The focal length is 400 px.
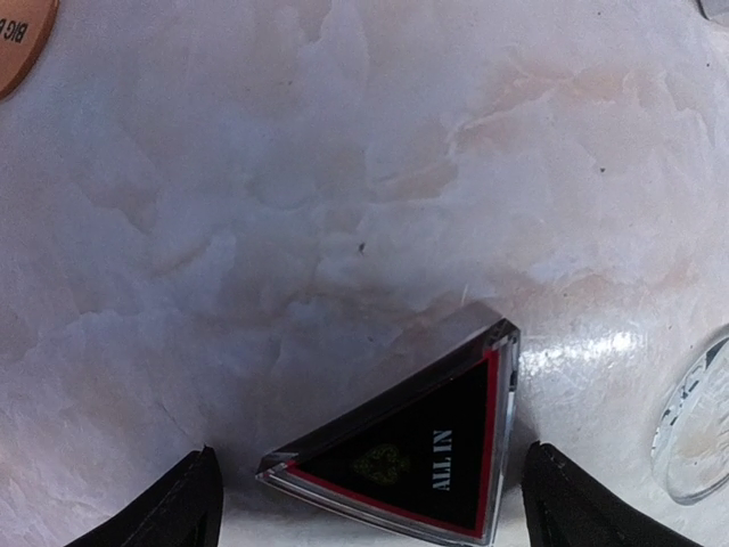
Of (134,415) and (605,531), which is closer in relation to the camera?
(605,531)

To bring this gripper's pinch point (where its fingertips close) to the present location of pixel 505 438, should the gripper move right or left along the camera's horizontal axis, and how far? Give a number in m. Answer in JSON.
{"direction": "right", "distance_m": 0.033}

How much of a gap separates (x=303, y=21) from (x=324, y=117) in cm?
2.4

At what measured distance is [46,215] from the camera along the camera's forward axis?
0.275ft

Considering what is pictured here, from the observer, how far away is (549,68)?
0.255 feet

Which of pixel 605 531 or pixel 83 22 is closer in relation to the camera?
pixel 605 531

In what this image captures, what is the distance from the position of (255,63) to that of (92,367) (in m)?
0.09

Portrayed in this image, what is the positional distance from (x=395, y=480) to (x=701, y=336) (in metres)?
0.10

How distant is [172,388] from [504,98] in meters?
0.10

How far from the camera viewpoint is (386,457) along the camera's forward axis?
0.295ft

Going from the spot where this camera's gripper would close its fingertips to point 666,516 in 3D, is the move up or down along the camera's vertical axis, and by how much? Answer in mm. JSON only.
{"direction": "down", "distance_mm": 40}

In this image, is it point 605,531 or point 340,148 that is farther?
point 340,148

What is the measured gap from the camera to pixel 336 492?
9.2 cm

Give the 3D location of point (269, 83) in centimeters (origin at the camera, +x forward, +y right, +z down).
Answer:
(7.9, -2.1, -4.1)

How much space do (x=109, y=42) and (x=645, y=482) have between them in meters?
0.20

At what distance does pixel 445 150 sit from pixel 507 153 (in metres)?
0.01

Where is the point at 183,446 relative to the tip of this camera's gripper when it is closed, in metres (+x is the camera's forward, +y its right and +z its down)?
(0.000, -0.050, -0.004)

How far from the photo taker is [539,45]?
7.7cm

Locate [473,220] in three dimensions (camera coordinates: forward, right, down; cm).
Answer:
(8.4, 2.3, -1.2)

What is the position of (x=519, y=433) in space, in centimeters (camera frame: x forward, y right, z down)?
(9.3, 4.0, 4.1)

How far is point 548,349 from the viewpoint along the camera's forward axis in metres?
0.09

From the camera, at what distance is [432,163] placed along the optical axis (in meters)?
0.08

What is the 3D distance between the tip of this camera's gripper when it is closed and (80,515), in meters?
0.11

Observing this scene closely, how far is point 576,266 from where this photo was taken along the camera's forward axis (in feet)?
0.28

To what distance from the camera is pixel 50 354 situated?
9.1 cm
